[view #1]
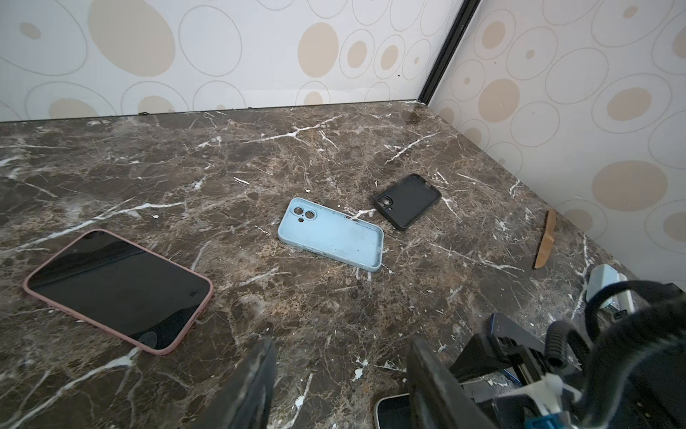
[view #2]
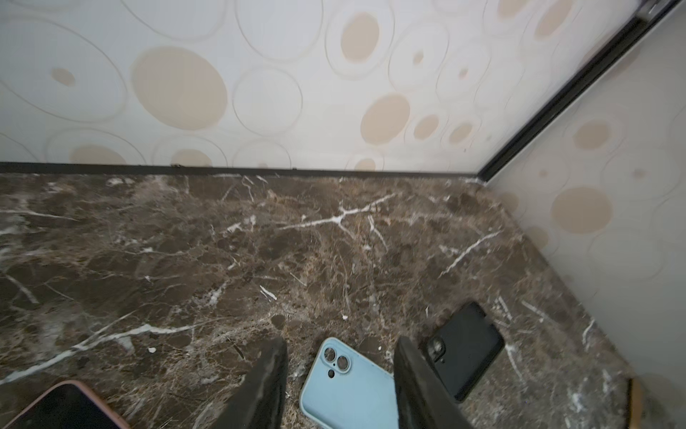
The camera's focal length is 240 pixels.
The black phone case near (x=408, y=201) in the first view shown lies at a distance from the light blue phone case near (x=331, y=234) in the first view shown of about 174 millimeters.
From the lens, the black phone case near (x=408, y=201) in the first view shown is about 442 millimeters away.
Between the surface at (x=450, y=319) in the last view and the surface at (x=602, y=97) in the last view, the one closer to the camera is the surface at (x=450, y=319) in the last view.
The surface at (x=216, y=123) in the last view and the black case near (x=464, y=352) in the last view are 478 millimeters apart.
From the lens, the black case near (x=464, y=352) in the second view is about 342 millimeters away.
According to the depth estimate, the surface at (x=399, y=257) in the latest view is 409 millimeters from the camera.
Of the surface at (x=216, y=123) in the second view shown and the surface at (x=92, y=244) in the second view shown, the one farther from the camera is the surface at (x=216, y=123) in the second view shown.
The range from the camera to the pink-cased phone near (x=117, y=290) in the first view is 237 millimeters.
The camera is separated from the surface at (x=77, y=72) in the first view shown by 366 millimeters.
